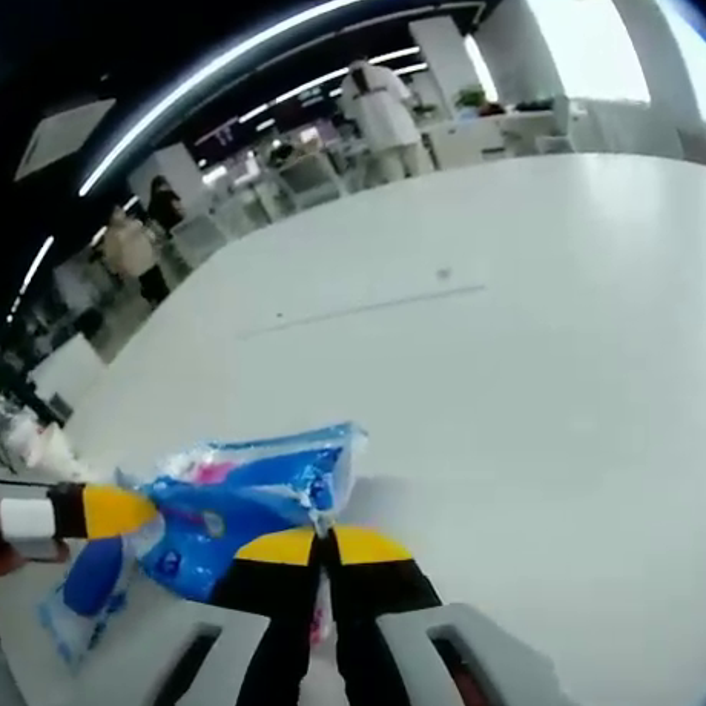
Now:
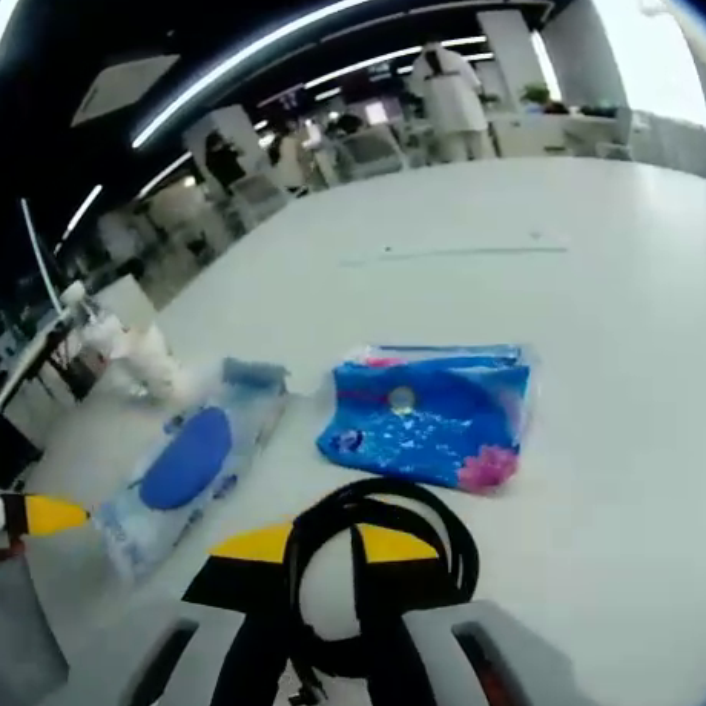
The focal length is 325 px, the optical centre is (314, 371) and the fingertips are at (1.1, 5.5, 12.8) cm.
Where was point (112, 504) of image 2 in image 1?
[46, 606]
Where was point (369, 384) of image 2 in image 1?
[183, 504]
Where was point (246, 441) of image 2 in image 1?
[126, 561]
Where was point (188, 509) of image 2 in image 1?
[94, 620]
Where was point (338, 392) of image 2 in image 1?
[161, 511]
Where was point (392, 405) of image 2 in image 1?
[207, 527]
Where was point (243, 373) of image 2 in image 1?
[128, 483]
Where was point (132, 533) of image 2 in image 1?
[62, 634]
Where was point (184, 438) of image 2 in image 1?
[88, 551]
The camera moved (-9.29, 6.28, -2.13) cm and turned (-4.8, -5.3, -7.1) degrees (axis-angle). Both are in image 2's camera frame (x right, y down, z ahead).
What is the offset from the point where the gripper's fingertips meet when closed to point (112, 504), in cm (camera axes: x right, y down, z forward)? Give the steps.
Match in image 1: (46, 606)
Lens distortion: too large to triangulate
Estimated depth ≈ 23.6 cm
Right of the camera ≈ -18.3 cm
Down from the camera ≈ 12.1 cm
From the fingertips = (right, down, depth) − fingertips = (-18.3, 12.1, 23.6) − (1.1, 5.5, 12.8) = (-19.4, 6.6, 10.8) cm
Is that point where the fingertips would close? no
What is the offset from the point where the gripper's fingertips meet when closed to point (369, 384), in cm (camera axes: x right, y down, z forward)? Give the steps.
Match in image 1: (183, 504)
Lens distortion: too large to triangulate
Estimated depth ≈ 21.1 cm
Right of the camera = (x − centre x) × depth ÷ focal length = (369 − 314) × 21.1 ÷ 325 = 3.6 cm
Down from the camera = (y − centre y) × depth ÷ focal length = (384 − 371) × 21.1 ÷ 325 = 0.8 cm
From the fingertips = (right, down, depth) − fingertips = (3.6, 0.8, 21.1) − (1.1, 5.5, 12.8) = (2.5, -4.7, 8.3) cm
Is that point where the fingertips would close? no
